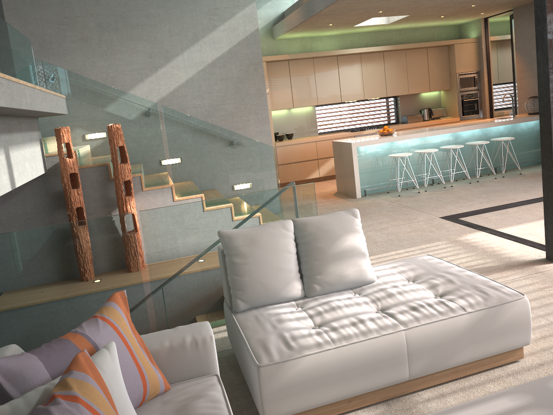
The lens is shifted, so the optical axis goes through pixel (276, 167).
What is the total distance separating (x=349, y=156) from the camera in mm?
7699

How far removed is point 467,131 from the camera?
830cm

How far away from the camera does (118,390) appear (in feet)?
5.70

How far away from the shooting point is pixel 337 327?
8.27ft

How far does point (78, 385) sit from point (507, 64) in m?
11.5

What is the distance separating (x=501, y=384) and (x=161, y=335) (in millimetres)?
1806

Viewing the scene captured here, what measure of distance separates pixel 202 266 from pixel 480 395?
6.51ft

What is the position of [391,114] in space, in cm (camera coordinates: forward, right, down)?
(1080, 261, -120)

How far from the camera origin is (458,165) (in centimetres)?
831

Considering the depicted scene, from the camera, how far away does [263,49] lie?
9.71m

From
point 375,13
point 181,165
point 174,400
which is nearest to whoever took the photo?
point 174,400

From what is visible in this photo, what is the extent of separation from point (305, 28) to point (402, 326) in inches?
282

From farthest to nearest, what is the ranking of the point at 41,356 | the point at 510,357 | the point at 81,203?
1. the point at 81,203
2. the point at 510,357
3. the point at 41,356

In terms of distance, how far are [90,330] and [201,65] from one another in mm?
5324

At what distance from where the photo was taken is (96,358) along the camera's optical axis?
69.6 inches

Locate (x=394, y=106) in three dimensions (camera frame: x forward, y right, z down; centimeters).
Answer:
(1080, 267, -137)

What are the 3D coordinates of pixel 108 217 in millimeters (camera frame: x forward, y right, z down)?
(3334, -1171, 350)

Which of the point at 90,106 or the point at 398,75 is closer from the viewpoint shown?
the point at 90,106

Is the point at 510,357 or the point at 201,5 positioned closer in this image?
the point at 510,357

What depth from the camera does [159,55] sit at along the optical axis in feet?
21.7

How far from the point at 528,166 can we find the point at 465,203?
2964mm

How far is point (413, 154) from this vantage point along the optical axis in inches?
317
